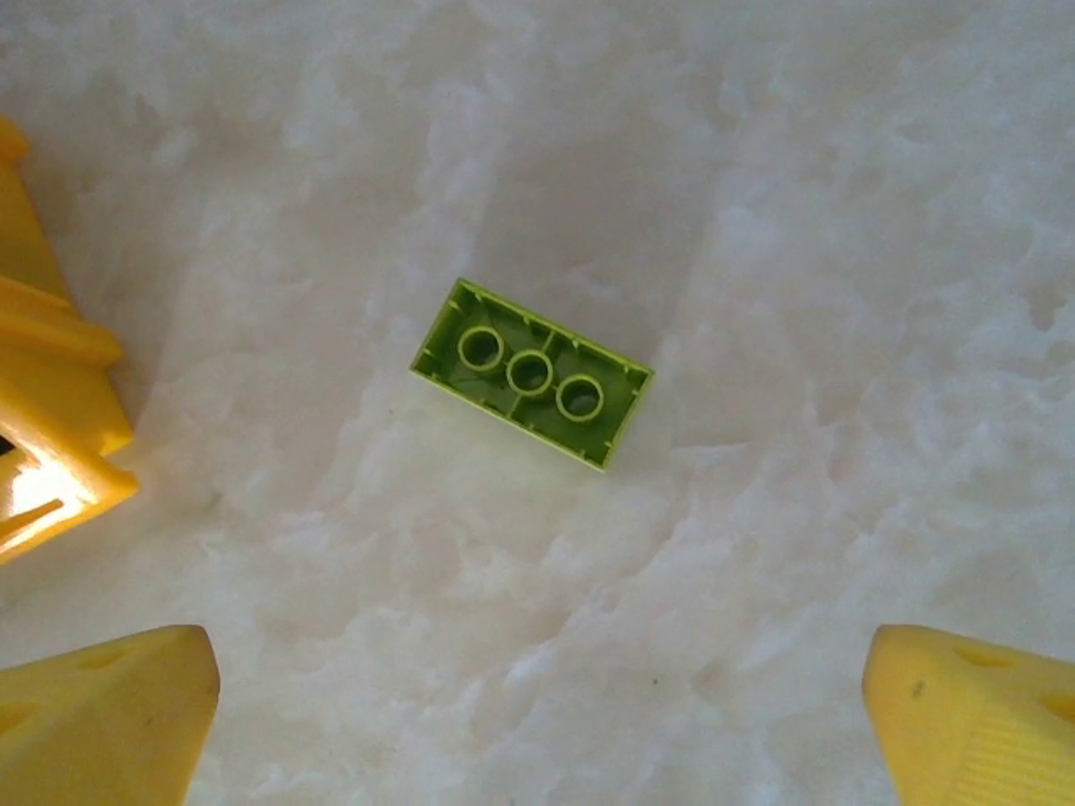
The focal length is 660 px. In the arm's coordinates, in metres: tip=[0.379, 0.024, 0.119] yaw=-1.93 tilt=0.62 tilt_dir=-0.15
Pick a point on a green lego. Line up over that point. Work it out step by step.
Green lego: pixel (516, 365)
Spot straight below the gripper: (591, 582)
Error right in the picture ≈ -0.019 m
Error up in the picture ≈ 0.062 m
Picture right, in the arm's axes = (cos(yaw), sin(yaw)) = (cos(-1.93), sin(-1.93)) = (-0.352, -0.936)
Picture up, in the arm's axes = (-sin(yaw), cos(yaw)) = (0.936, -0.352)
Move = error right × picture right + error up × picture up = -0.019 × (-0.352, -0.936) + 0.062 × (0.936, -0.352) = (0.065, -0.004) m
Goal = tip + move = (0.379, 0.024) + (0.065, -0.004) = (0.444, 0.020) m
Length of the move = √(0.065² + (-0.004)²) = 0.065 m
Lined up to begin with (within 0.02 m)? 0.065 ≥ 0.02, so no
